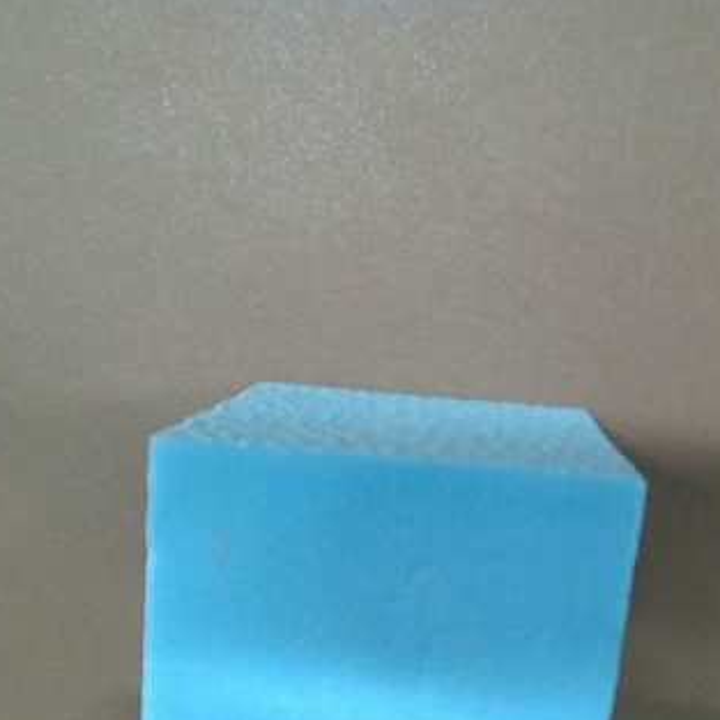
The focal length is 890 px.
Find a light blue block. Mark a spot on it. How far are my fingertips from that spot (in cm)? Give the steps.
Where the fingertips would meet: at (398, 709), depth ≈ 16.4 cm
Light blue block: at (387, 594), depth ≈ 10.6 cm
Forward = object depth − fingertip depth = 10.6 − 16.4 = -5.8 cm
Right of the fingertips ≈ 0.3 cm
Down from the fingertips ≈ -3.5 cm
Distance = √(forward² + right² + down²) = √((-5.8)² + 0.3² + (-3.5)²) = 6.8 cm
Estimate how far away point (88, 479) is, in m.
0.169
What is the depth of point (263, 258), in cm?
16.4
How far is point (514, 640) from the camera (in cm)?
10.7
